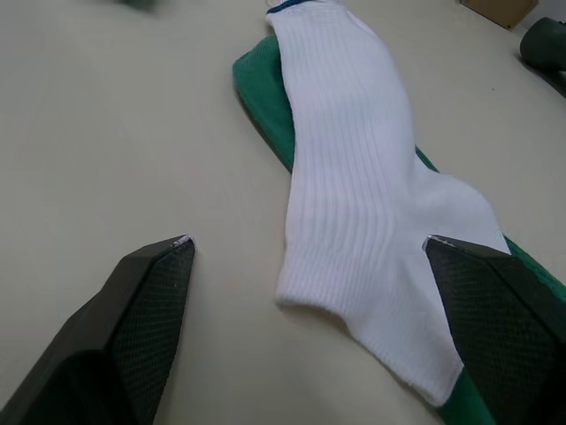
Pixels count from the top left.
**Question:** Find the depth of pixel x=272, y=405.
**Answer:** About 9.0 cm.

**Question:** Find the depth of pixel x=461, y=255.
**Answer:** About 8.4 cm.

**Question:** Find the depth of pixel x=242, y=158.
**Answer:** About 13.4 cm.

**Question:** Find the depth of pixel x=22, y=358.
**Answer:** About 7.6 cm.

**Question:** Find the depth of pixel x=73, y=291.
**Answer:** About 8.6 cm.

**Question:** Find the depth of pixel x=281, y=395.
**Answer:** About 9.3 cm.

